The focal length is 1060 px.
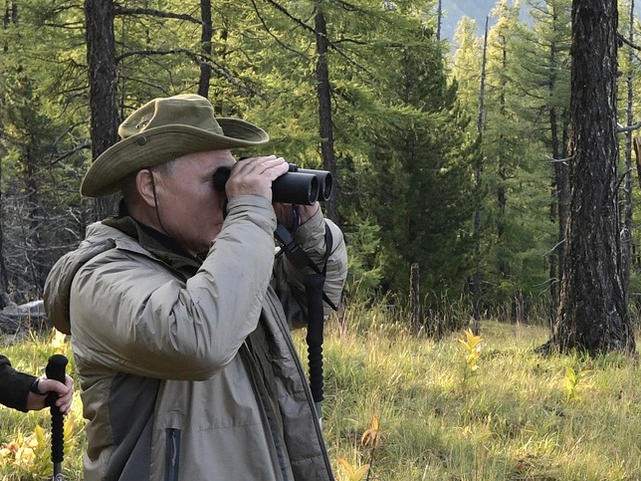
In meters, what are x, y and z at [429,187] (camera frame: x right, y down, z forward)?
(2.78, -1.34, 26.84)

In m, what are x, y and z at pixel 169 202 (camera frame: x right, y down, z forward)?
(-0.37, -0.10, 2.90)

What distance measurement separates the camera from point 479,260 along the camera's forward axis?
106ft

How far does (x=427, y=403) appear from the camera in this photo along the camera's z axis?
8.05 metres

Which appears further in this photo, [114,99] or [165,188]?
[114,99]

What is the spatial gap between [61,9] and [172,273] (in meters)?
14.9

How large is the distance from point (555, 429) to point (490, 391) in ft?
3.67

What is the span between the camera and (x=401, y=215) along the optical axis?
26.7 meters

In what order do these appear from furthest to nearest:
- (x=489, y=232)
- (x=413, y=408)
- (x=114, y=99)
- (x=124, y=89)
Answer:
1. (x=489, y=232)
2. (x=124, y=89)
3. (x=114, y=99)
4. (x=413, y=408)

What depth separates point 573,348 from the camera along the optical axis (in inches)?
385

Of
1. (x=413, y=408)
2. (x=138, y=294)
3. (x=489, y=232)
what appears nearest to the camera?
(x=138, y=294)

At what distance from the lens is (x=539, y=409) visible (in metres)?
7.77

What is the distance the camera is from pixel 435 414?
777cm

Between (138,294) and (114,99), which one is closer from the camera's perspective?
(138,294)

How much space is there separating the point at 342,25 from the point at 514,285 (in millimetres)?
19161

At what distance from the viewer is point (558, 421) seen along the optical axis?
7.43m

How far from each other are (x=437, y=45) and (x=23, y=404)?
26.7 meters

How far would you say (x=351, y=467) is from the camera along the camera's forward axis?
5.66 meters

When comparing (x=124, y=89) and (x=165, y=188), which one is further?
(x=124, y=89)

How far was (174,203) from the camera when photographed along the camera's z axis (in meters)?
2.90

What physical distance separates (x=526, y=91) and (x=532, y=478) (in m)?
35.7

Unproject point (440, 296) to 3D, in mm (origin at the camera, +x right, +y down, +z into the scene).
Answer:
(2975, 1381, 26131)

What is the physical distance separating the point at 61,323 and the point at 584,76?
7.62 m
